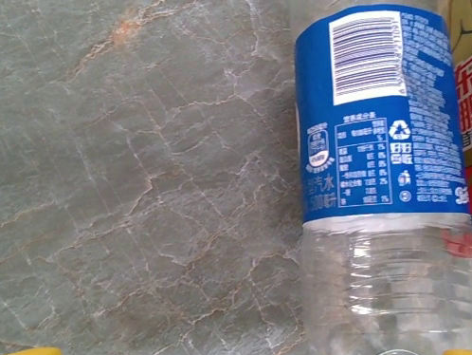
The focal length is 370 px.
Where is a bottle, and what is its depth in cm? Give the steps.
Pixel: (392, 268)
Edge pixels: (303, 202), (468, 195)
Size in the image = √((468 - 303)² + (202 - 195)²) = 165 px
Physical size ≈ 5.8 cm
Distance = focal length × physical size / size in the image = 370 × 5.8 / 165 = 13.0 cm
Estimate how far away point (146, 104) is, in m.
0.170
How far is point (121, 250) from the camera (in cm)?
16.0
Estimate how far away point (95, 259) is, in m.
0.158
